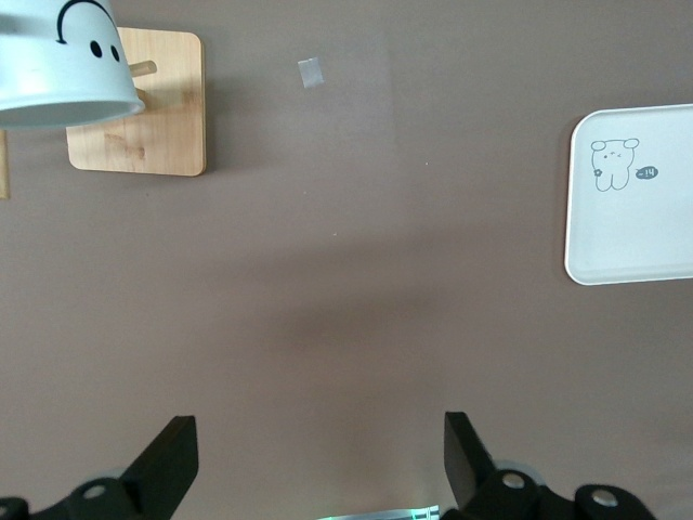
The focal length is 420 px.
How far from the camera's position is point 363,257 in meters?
0.549

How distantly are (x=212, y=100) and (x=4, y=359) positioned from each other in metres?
0.459

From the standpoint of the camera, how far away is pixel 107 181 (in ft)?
1.707

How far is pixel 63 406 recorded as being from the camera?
1.949 ft

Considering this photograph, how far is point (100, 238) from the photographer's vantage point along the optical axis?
0.537 metres

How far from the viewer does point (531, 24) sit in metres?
0.485

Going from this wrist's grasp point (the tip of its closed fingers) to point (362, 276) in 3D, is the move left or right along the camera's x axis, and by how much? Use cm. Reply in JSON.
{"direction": "right", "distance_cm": 2.6}

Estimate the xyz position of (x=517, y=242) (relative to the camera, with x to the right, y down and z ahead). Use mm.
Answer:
(218, -29, 547)

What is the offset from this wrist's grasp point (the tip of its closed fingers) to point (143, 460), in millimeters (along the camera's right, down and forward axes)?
(-48, -7, -46)

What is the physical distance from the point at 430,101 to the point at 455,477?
0.461 meters

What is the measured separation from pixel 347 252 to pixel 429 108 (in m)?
0.204

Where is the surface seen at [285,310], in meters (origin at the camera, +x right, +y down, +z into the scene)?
(-0.087, 0.062, 0.564)

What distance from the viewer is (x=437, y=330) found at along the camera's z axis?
57.5cm

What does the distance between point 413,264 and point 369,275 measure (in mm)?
59

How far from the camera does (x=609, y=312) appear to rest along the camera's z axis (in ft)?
1.878

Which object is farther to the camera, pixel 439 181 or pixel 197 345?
pixel 197 345

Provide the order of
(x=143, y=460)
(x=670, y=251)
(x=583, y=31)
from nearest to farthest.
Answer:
(x=143, y=460), (x=583, y=31), (x=670, y=251)

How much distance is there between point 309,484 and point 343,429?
11.0cm

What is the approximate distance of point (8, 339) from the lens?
568mm

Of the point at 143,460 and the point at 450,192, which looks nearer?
the point at 143,460

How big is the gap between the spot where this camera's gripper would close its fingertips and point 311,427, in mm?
479

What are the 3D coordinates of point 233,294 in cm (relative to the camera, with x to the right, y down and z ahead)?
(-15.5, 3.9, 55.8)

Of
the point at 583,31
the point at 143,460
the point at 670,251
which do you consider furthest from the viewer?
the point at 670,251

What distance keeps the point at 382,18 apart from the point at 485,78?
14.0cm

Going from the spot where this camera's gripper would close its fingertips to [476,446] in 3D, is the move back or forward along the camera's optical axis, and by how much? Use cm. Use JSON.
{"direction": "back", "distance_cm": 4.1}

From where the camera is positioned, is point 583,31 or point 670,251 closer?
point 583,31

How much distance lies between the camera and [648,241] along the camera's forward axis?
54.7 cm
